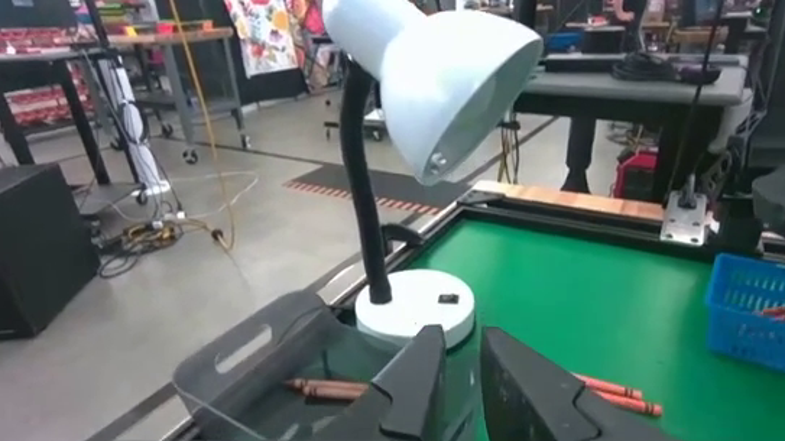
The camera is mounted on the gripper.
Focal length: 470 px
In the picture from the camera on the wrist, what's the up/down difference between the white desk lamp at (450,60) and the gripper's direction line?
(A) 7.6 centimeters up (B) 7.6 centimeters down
A

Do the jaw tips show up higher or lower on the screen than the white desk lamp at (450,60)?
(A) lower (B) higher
A

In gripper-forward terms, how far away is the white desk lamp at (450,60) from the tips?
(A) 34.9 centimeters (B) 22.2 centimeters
B

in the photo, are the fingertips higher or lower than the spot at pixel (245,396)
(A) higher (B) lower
A

